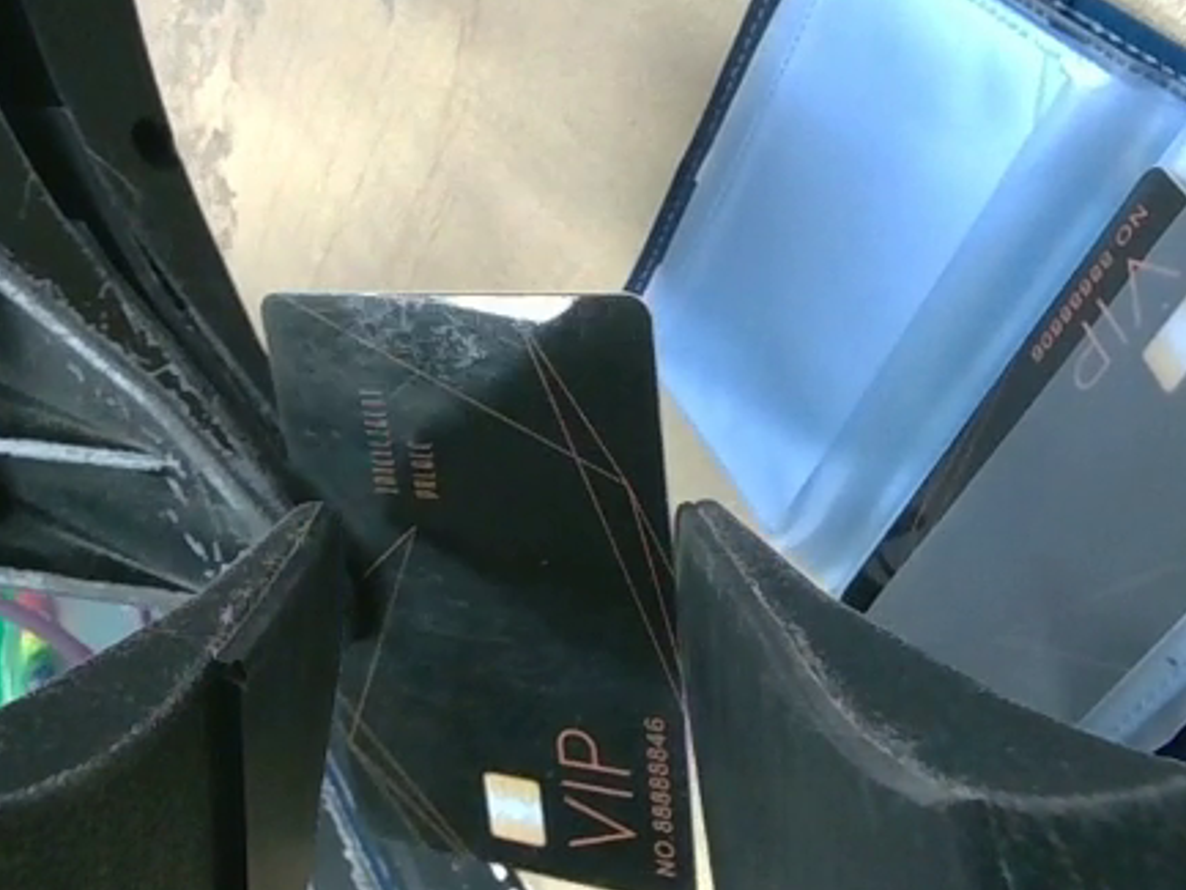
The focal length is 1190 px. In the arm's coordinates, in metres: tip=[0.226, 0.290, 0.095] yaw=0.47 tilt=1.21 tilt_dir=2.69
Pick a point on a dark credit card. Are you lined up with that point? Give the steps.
Dark credit card: at (467, 406)
Where the gripper would land, going straight down: (505, 522)
Offset right in the picture ≈ 0.003 m
Offset up in the picture ≈ 0.014 m
Picture right, in the arm's axes = (cos(yaw), sin(yaw)) = (cos(0.47), sin(0.47)) = (0.892, 0.453)
Picture up, in the arm's axes = (-sin(yaw), cos(yaw)) = (-0.453, 0.892)
Move = offset right × picture right + offset up × picture up = 0.003 × (0.892, 0.453) + 0.014 × (-0.453, 0.892) = (-0.004, 0.014) m
Goal = tip + move = (0.226, 0.290) + (-0.004, 0.014) = (0.222, 0.304) m
Distance to move = √((-0.004)² + 0.014²) = 0.015 m
Lined up (within 0.02 m)? 0.015 < 0.02, so yes
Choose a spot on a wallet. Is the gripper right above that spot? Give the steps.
Wallet: at (951, 105)
Where the gripper would land, going straight down: (505, 522)
Offset right in the picture ≈ 0.012 m
Offset up in the picture ≈ 0.057 m
Picture right, in the arm's axes = (cos(yaw), sin(yaw)) = (cos(0.47), sin(0.47)) = (0.892, 0.453)
Picture up, in the arm's axes = (-sin(yaw), cos(yaw)) = (-0.453, 0.892)
Move = offset right × picture right + offset up × picture up = 0.012 × (0.892, 0.453) + 0.057 × (-0.453, 0.892) = (-0.015, 0.056) m
Goal = tip + move = (0.226, 0.290) + (-0.015, 0.056) = (0.211, 0.346) m
Distance to move = √((-0.015)² + 0.056²) = 0.058 m
Lined up (within 0.02 m)? 0.058 ≥ 0.02, so no
